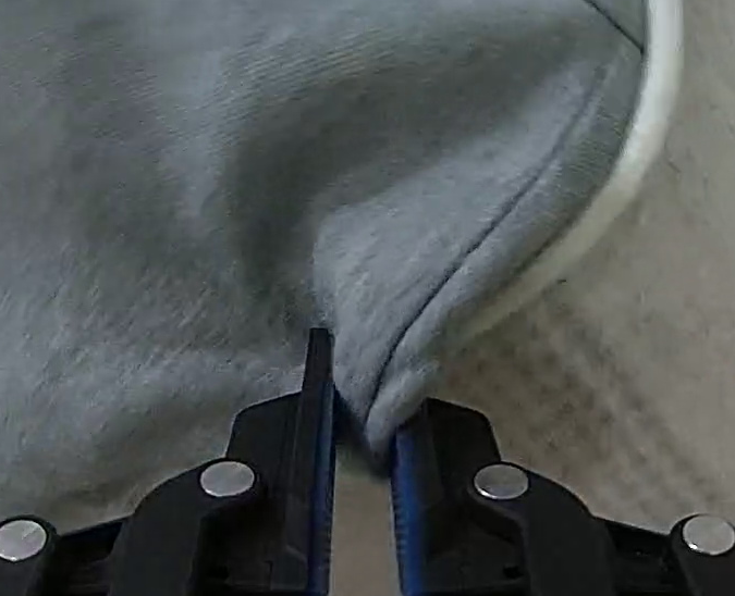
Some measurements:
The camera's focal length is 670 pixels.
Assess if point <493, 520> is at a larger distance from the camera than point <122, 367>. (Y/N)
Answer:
N
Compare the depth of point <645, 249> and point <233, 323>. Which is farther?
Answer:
point <645, 249>
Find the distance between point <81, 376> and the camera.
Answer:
~5.5 inches
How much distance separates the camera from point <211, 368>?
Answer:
~5.3 inches
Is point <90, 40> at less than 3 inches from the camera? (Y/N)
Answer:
N
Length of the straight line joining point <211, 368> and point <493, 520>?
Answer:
~2.9 inches
